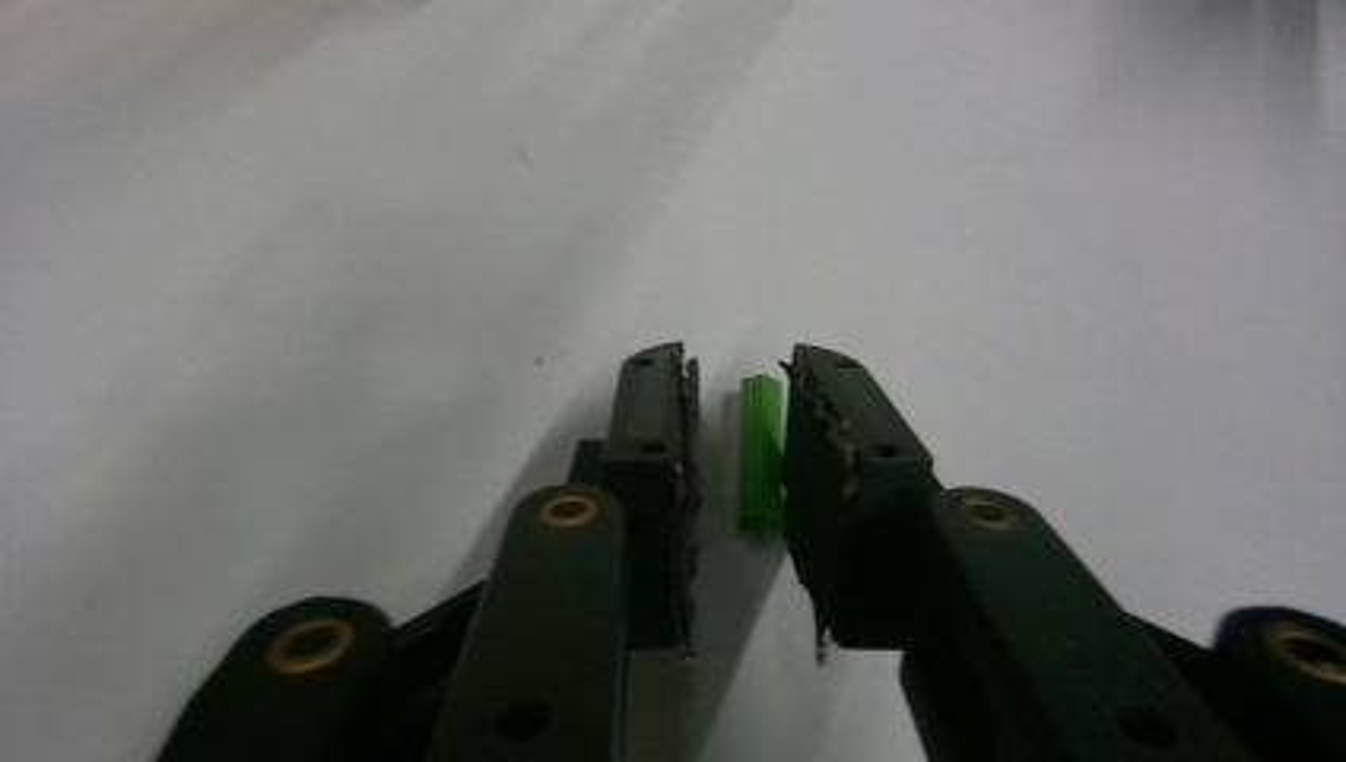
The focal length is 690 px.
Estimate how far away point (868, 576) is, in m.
0.075
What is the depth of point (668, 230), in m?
0.132
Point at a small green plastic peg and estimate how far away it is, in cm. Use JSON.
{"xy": [763, 455], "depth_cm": 9.5}
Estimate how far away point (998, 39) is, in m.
0.179
